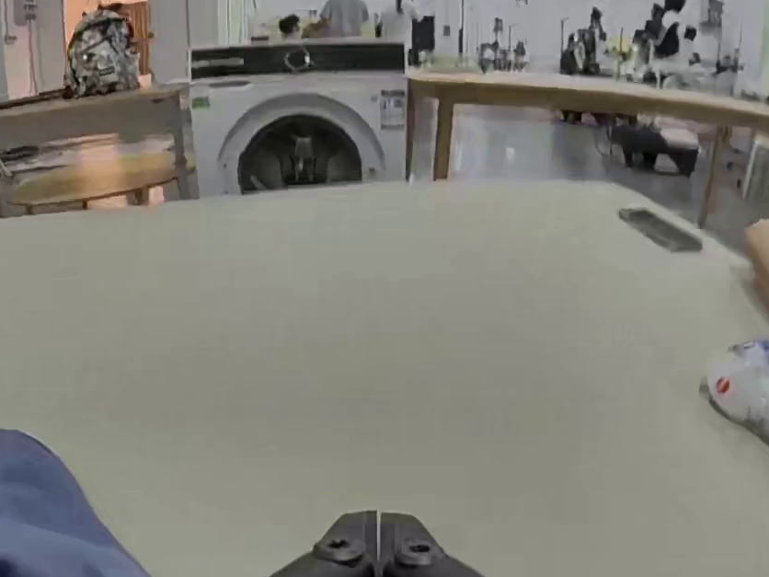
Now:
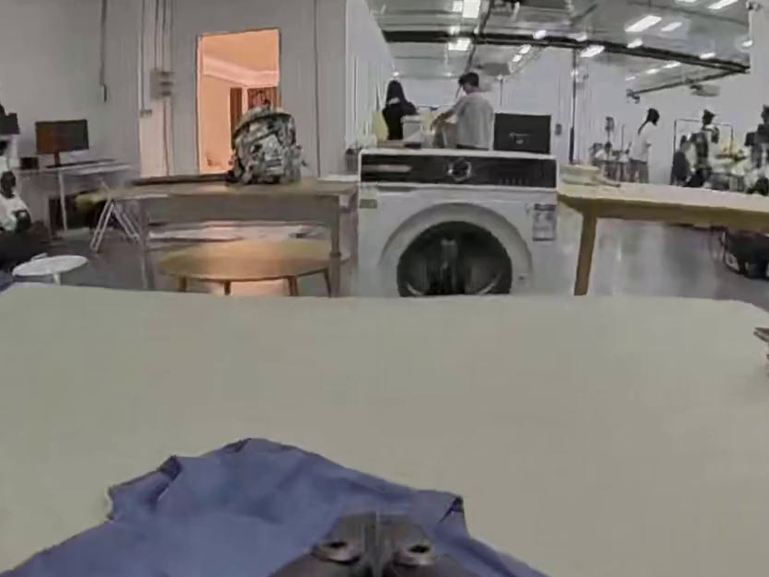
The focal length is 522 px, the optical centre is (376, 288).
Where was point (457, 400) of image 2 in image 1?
[232, 304]
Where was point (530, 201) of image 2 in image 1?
[376, 87]
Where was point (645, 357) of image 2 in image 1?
[476, 243]
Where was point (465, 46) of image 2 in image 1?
out of view
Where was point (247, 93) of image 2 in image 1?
[117, 9]
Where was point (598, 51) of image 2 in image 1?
out of view
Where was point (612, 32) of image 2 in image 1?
out of view
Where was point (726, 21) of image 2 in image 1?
out of view
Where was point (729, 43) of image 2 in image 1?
out of view
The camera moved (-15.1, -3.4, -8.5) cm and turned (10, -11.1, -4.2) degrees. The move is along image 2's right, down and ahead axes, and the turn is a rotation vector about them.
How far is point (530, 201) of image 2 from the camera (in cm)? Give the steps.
Same point in image 1: (376, 87)
Lens distortion: too large to triangulate
Estimated depth ≈ 146.1 cm
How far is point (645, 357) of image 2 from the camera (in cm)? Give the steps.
Same point in image 1: (476, 243)
Lens distortion: too large to triangulate
Estimated depth ≈ 73.6 cm
